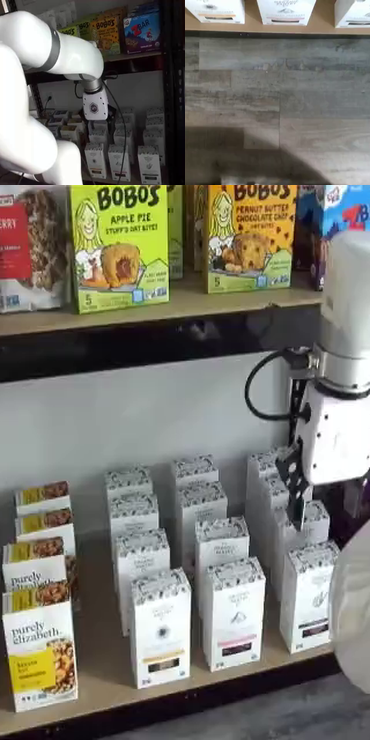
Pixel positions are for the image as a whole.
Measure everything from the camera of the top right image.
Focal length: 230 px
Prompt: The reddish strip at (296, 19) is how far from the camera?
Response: 57.9cm.

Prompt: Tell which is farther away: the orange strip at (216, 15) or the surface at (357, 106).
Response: The surface at (357, 106).

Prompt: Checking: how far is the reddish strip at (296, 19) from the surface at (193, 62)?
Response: 33.9cm.

